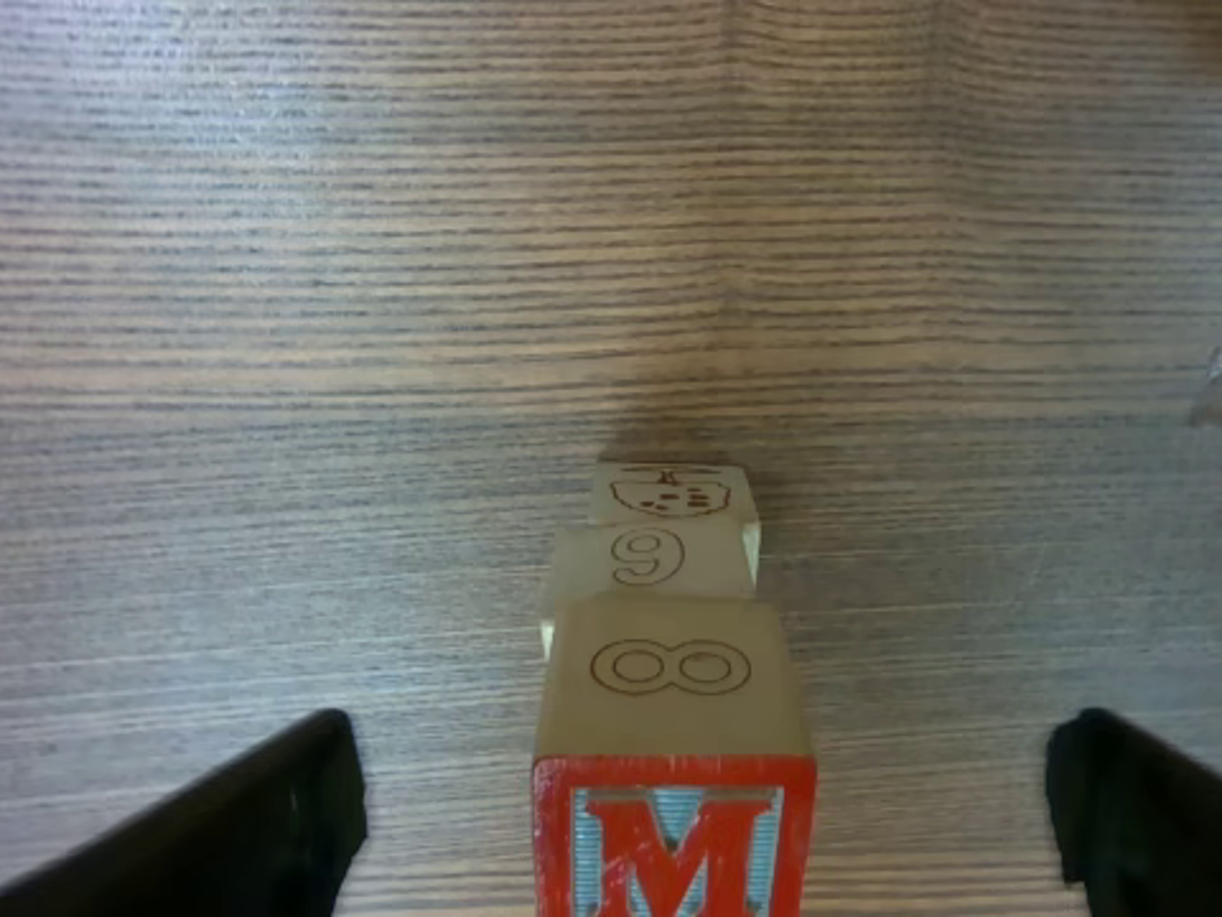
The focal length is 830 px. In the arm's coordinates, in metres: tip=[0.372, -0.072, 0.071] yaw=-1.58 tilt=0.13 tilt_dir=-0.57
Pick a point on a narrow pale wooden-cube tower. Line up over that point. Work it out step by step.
Narrow pale wooden-cube tower: at (675, 755)
Where the gripper would land: (711, 753)
Offset right in the image ≈ -0.004 m
Offset up in the image ≈ 0.005 m
Image right, in the arm's axes = (cos(yaw), sin(yaw)) = (cos(-1.58), sin(-1.58)) = (-0.009, -1.000)
Image up, in the arm's axes = (-sin(yaw), cos(yaw)) = (1.000, -0.009)
Move = offset right × image right + offset up × image up = -0.004 × (-0.009, -1.000) + 0.005 × (1.000, -0.009) = (0.005, 0.004) m
New position = tip + move = (0.372, -0.072) + (0.005, 0.004) = (0.377, -0.068) m
Distance to move = √(0.005² + 0.004²) = 0.006 m
Already lined up (within 0.02 m)? 0.006 < 0.02, so yes
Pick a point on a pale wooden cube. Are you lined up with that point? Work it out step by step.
Pale wooden cube: at (647, 492)
Where the gripper would land: (711, 753)
Offset right in the image ≈ -0.008 m
Offset up in the image ≈ 0.006 m
Image right, in the arm's axes = (cos(yaw), sin(yaw)) = (cos(-1.58), sin(-1.58)) = (-0.009, -1.000)
Image up, in the arm's axes = (-sin(yaw), cos(yaw)) = (1.000, -0.009)
Move = offset right × image right + offset up × image up = -0.008 × (-0.009, -1.000) + 0.006 × (1.000, -0.009) = (0.006, 0.008) m
New position = tip + move = (0.372, -0.072) + (0.006, 0.008) = (0.378, -0.064) m
Distance to move = √(0.006² + 0.008²) = 0.010 m
Lined up (within 0.02 m)? 0.010 < 0.02, so yes
